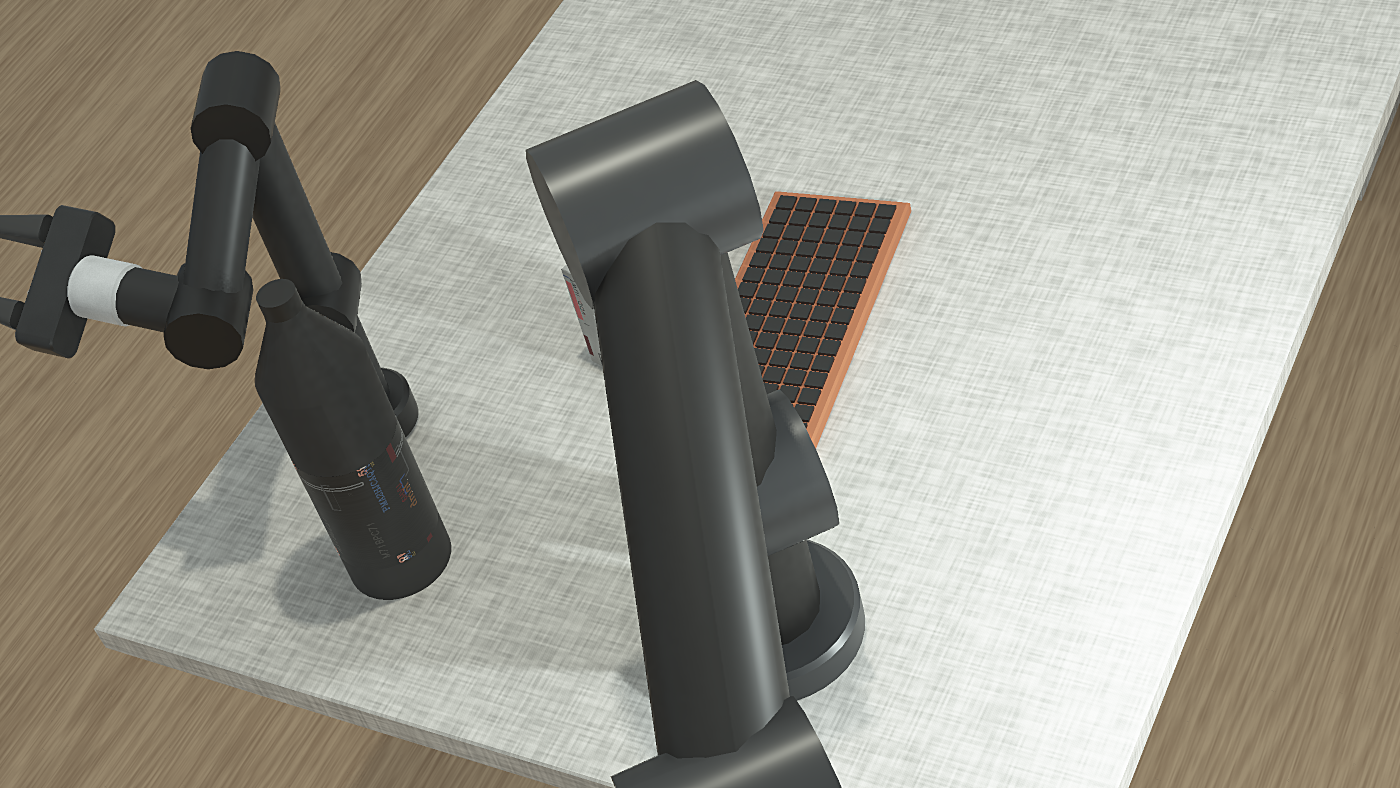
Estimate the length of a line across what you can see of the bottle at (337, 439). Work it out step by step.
Actual size ≈ 8.6 cm
Opposite edges: (292, 462), (393, 412)
Size in the image = √((393 − 292)² + (462 − 412)²) = 113 px
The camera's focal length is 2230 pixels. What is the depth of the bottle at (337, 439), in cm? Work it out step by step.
Distance = focal length × actual size / size in the image = 2230 × 8.6 / 113 = 169.7 cm
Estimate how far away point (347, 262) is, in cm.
186.7
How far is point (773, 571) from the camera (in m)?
1.61
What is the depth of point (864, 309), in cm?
192.6
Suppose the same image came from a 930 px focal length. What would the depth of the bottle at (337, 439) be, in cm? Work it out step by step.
Distance = focal length × actual size / size in the image = 930 × 8.6 / 113 = 70.8 cm
